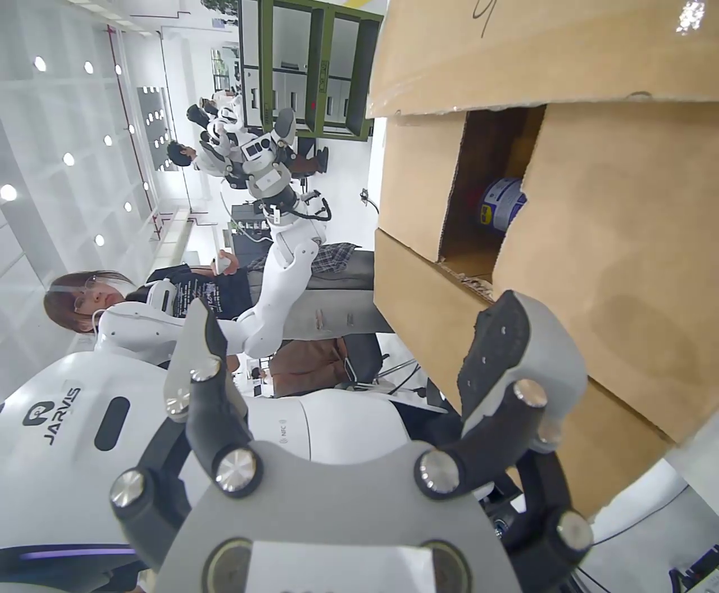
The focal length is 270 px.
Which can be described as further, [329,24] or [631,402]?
[329,24]

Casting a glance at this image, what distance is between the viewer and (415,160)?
255mm

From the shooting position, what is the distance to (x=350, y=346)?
1.356m

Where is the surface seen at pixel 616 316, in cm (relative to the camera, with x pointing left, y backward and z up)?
(-11.8, -10.9, -1.3)

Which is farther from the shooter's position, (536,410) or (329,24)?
(329,24)

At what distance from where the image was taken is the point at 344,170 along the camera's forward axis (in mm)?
2432

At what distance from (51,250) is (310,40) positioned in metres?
6.480

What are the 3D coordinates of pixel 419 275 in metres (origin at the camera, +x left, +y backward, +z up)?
(-0.069, -0.265, 0.011)

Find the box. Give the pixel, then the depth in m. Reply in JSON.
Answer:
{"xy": [618, 237], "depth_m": 0.103}

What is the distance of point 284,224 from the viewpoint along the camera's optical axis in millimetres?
496

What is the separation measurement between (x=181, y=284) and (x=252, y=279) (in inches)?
8.36

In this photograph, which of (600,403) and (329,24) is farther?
(329,24)

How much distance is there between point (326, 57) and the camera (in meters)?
1.366

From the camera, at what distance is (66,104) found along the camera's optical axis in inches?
185.51

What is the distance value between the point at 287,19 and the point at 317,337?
166.6 centimetres

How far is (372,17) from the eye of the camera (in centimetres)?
126.6

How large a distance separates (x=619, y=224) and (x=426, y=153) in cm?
17.2

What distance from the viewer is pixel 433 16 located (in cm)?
17.0
